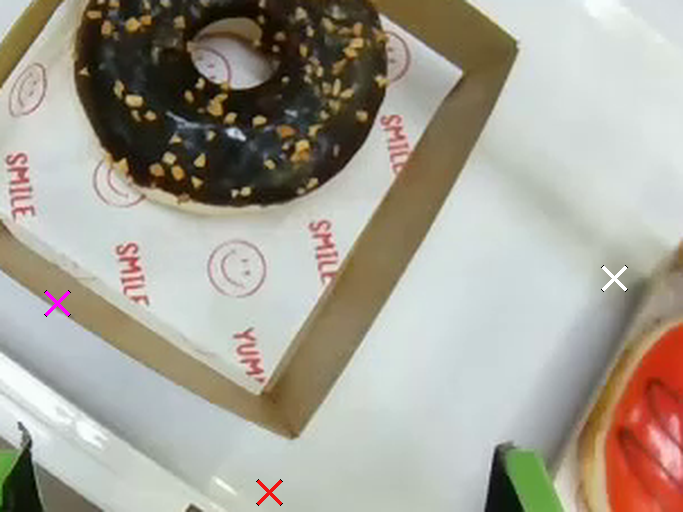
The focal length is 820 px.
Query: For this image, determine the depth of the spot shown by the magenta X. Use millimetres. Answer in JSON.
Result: {"value_mm": 223}
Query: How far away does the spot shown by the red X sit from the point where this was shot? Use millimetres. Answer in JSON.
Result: {"value_mm": 236}
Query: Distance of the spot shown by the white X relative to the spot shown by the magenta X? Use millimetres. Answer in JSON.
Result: {"value_mm": 188}
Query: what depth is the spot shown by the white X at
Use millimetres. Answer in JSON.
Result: {"value_mm": 282}
